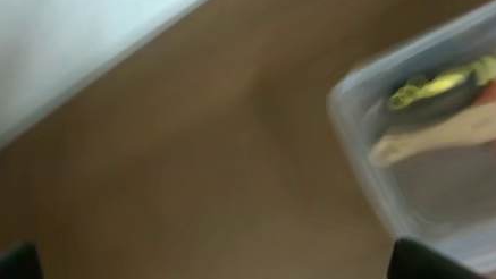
<question>If the end effector travels 20 in straight along where it's pointed, does it stop short of the container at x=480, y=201? (yes/no)</question>
<answer>no</answer>
<question>How far is the container laterally from where the fingertips are?</question>
<answer>Roughly 10.3 in to the right.</answer>
